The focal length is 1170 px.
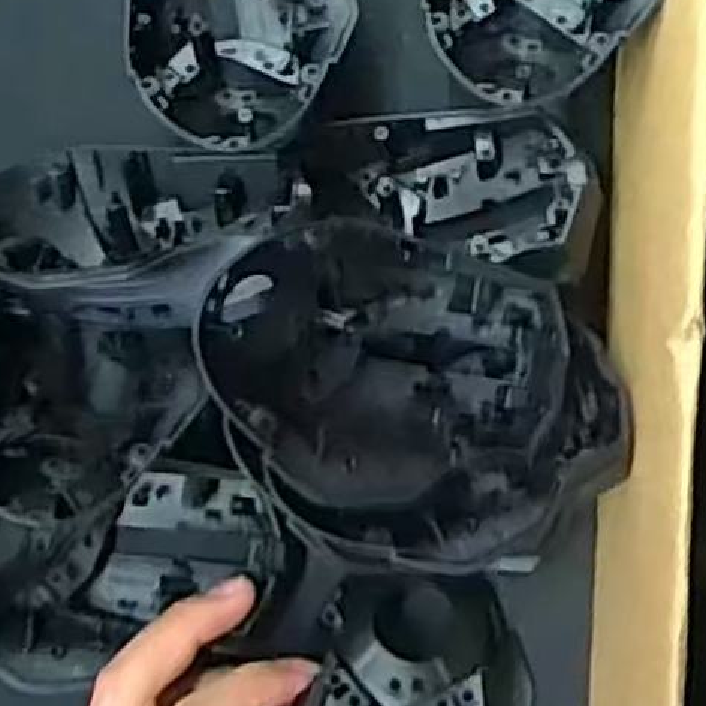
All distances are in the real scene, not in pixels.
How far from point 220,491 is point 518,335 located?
0.376 feet

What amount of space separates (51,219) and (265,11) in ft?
0.351

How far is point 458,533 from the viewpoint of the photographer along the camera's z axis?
1.119 feet

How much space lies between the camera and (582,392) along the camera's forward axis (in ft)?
1.230

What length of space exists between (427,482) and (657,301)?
0.303ft

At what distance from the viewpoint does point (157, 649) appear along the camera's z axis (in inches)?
14.07

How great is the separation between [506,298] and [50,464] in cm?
15.4

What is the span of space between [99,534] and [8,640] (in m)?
0.045

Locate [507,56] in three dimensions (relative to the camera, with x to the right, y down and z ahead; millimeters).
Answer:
(55, -105, 410)

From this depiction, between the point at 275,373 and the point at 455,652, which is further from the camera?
the point at 455,652

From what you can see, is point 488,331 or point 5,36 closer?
point 488,331

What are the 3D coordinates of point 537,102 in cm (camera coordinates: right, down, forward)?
(6.0, -8.1, 37.7)

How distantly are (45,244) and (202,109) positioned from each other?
0.071m

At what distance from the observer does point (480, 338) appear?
362mm

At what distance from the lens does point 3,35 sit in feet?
1.353

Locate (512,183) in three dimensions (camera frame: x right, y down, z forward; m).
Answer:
(0.054, -0.058, 0.395)

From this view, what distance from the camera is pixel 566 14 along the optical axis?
1.335 feet

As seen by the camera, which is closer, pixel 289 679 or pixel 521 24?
pixel 289 679

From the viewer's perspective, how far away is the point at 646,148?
1.251 ft

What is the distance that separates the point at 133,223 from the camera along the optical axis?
386mm

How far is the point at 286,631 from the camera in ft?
1.318
